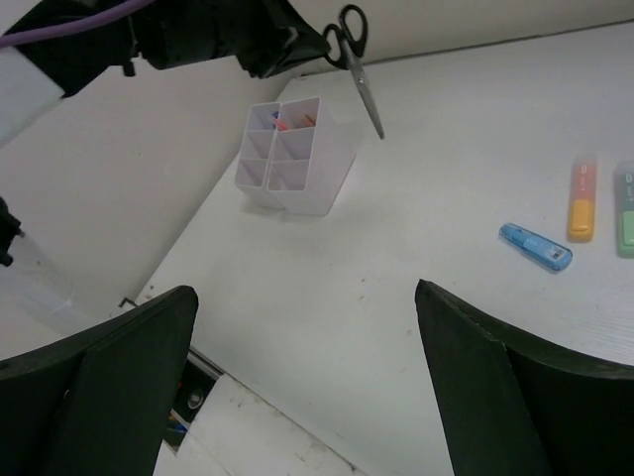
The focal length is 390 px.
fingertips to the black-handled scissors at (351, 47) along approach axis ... 35.1 centimeters
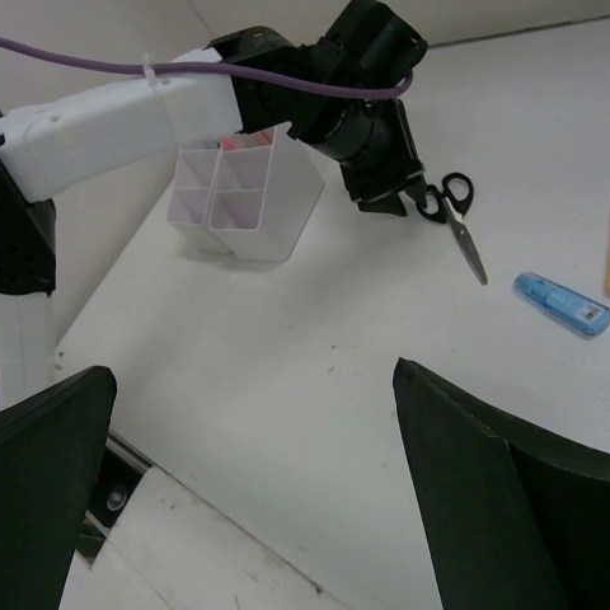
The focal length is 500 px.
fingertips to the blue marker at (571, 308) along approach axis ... 18.4 centimeters
